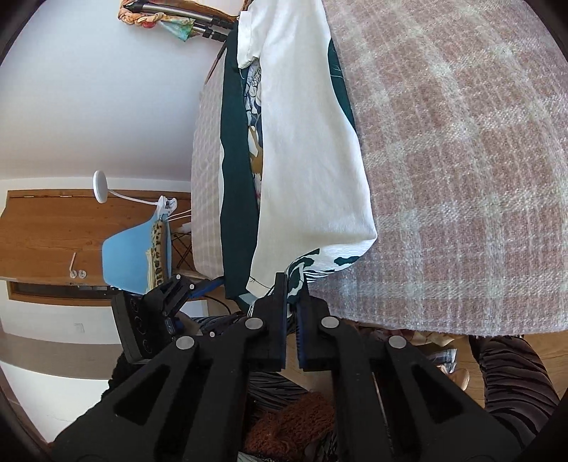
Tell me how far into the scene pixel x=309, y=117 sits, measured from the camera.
About 6.5 in from the camera.

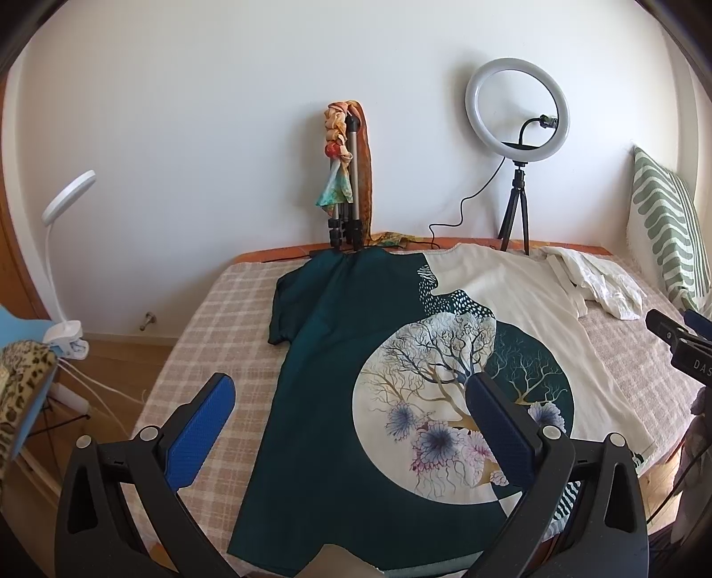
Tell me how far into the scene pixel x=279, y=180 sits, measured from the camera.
About 22.9 in from the camera.

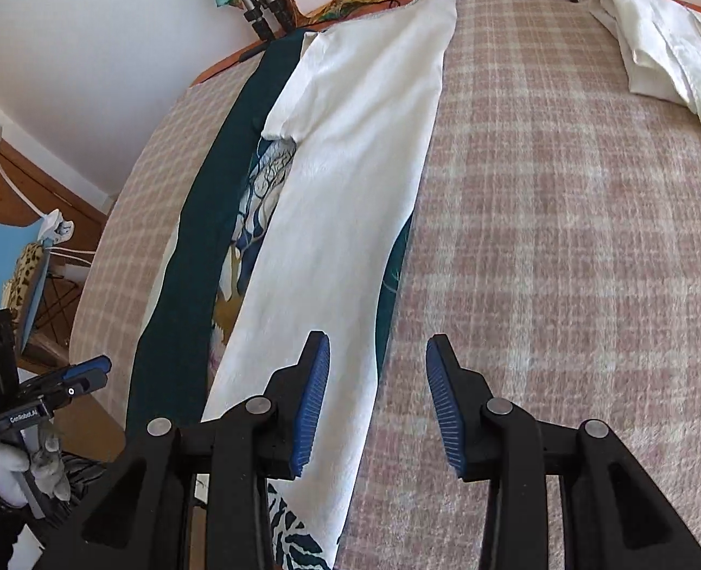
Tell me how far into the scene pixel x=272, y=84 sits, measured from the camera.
About 13.5 in from the camera.

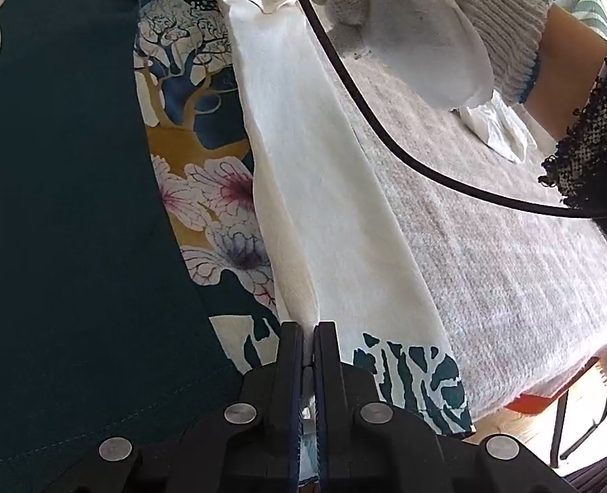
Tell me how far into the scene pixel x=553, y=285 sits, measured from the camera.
About 12.8 in from the camera.

